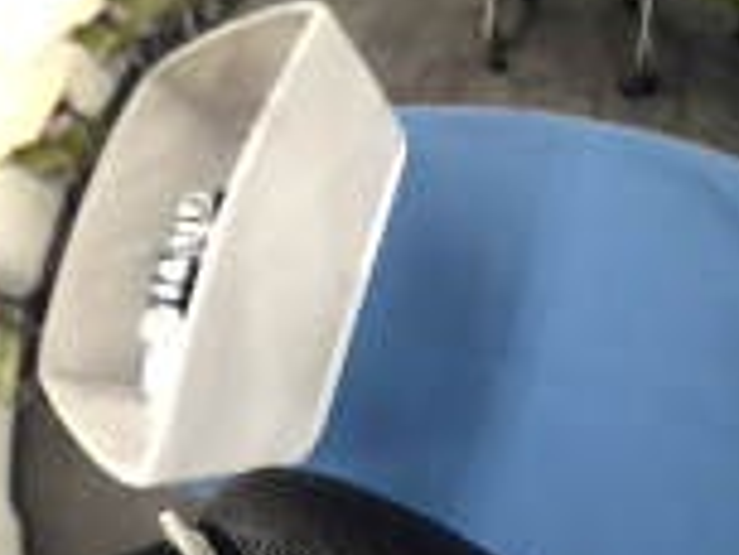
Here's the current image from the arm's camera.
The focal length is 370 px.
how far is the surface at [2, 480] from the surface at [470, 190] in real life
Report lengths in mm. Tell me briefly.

Looks like 3210 mm.

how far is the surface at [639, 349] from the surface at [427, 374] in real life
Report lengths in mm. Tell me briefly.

Looks like 167 mm.

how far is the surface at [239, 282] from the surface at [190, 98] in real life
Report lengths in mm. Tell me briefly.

Looks like 244 mm.

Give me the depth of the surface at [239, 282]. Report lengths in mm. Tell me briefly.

Close to 204 mm.

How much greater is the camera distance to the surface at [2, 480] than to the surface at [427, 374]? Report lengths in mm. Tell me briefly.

1249 mm, approximately.

